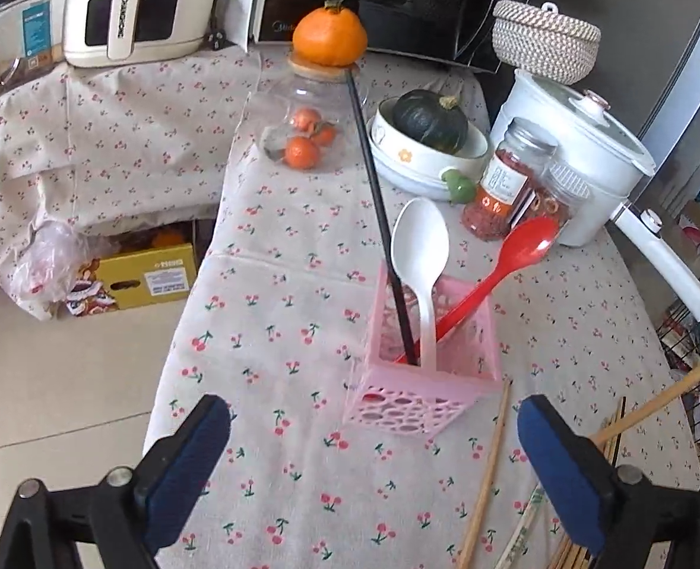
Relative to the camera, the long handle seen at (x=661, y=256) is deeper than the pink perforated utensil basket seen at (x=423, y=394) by 6.2 inches.
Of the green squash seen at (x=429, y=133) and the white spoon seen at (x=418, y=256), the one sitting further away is the green squash.
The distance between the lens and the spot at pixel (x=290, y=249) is 13.4 inches.
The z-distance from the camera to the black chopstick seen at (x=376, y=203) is 8.1 inches.
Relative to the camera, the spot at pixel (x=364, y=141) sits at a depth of 7.7 inches.
